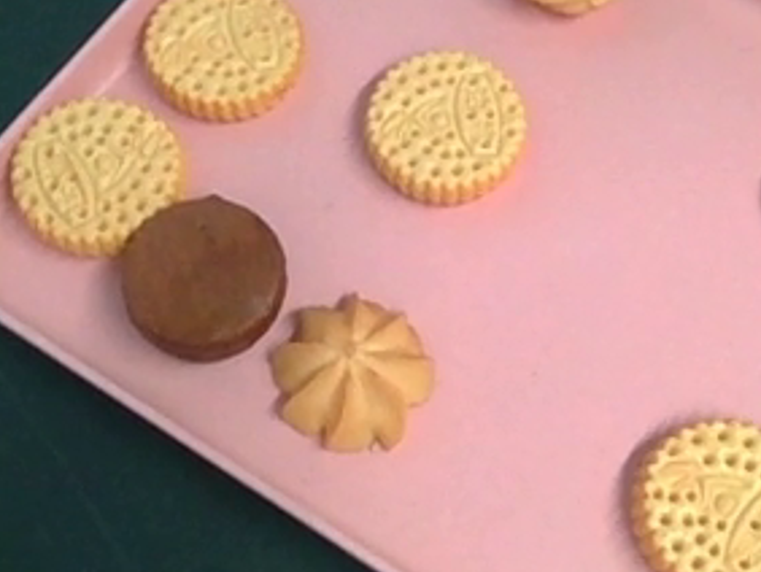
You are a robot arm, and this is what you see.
Suppose the robot's fingers can barely span the yellow cookie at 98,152. Would they span the pink tray at 624,314?
no
If the pink tray at 624,314 were laid flat and centered on top of the yellow cookie, would it overhang the edges?
yes
Would tapping the yellow cookie from the left move it closer to the middle of the image?
yes
